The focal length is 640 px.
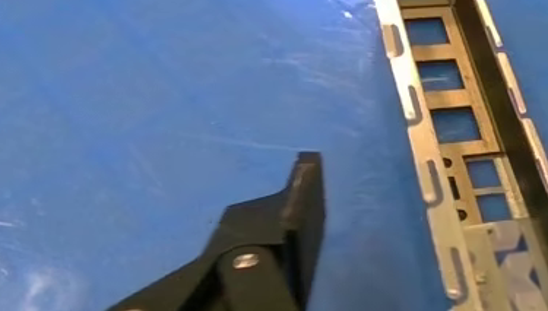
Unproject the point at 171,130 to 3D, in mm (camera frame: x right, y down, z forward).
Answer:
(-29, -7, 204)

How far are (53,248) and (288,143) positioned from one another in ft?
0.227

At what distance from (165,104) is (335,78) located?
54mm

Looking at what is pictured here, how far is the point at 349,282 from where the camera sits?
169 millimetres

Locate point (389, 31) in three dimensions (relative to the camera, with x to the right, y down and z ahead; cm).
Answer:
(3.5, -3.7, 18.8)

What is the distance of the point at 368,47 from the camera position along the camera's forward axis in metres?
0.219

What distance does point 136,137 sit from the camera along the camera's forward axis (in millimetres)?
203

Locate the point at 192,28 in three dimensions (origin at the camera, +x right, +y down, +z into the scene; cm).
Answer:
(-2.7, -4.4, 22.9)

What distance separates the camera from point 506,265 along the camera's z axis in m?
0.156

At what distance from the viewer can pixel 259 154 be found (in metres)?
0.196

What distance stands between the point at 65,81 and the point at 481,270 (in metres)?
0.142

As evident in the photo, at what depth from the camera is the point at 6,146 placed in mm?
204

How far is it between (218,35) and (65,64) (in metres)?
0.049

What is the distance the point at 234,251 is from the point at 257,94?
0.093 meters

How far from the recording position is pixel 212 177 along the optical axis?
0.632ft

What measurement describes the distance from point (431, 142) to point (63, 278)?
0.101 m

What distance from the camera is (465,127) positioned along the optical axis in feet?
0.620

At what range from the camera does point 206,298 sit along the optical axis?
0.392 ft

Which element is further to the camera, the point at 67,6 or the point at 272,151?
the point at 67,6
